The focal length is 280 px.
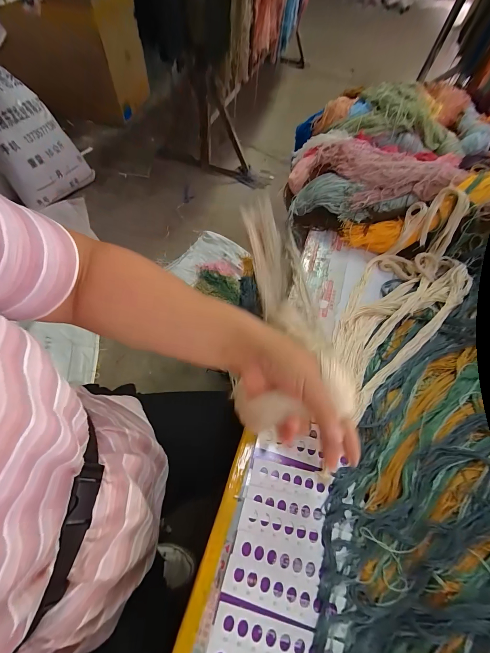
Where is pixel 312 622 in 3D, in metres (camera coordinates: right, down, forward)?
(0.063, 0.279, 0.259)

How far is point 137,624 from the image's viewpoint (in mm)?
574

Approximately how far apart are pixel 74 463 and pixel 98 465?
0.06 meters

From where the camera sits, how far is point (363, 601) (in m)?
0.27

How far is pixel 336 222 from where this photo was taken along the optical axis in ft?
1.72

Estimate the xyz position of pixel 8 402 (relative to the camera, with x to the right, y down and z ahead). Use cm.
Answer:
(-15.2, 4.9, 17.7)

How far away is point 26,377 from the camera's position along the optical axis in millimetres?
204

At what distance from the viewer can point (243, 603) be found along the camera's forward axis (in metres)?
0.26

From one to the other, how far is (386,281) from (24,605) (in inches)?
22.38

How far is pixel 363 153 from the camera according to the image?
503mm

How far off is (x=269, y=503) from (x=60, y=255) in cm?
33.2

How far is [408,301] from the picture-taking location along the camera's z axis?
43.3cm

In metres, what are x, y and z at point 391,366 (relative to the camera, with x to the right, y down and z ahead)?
(0.203, 0.055, 0.382)

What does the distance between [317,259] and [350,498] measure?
36.8cm

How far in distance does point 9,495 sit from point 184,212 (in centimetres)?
151.1

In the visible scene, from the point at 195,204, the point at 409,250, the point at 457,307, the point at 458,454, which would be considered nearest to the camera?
the point at 458,454

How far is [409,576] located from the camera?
10.33 inches

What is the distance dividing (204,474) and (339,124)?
79.0 centimetres

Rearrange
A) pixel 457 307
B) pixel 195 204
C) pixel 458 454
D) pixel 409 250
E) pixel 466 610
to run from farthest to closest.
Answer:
pixel 195 204 → pixel 409 250 → pixel 457 307 → pixel 458 454 → pixel 466 610

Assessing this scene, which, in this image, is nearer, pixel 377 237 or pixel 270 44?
pixel 377 237

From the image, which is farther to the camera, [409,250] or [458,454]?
[409,250]

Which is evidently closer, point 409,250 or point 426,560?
point 426,560

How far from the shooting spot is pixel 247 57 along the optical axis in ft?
3.80
